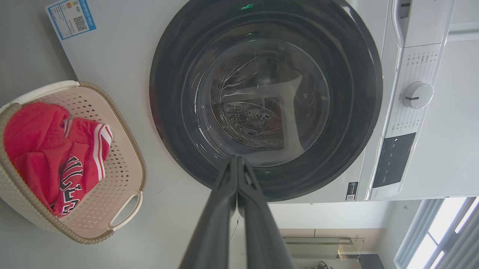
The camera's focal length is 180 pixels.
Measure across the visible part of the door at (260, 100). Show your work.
Actual span ≈ 44.4 cm
Opposite edges: (150, 100), (381, 100)
Span in pixels = 381 - 150 = 231 px
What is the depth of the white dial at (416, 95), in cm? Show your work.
Actual span ≈ 5.3 cm
Opposite edges: (413, 108), (421, 81)
Span in pixels = sqrt((421 - 413)^2 + (108 - 81)^2) = 28 px
Distance from the camera = focal length * actual span / span in pixels = 180 * 5.3 / 28 = 34.1 cm
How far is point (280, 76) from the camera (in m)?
0.394
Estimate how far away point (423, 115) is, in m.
0.380
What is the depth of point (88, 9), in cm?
32.4
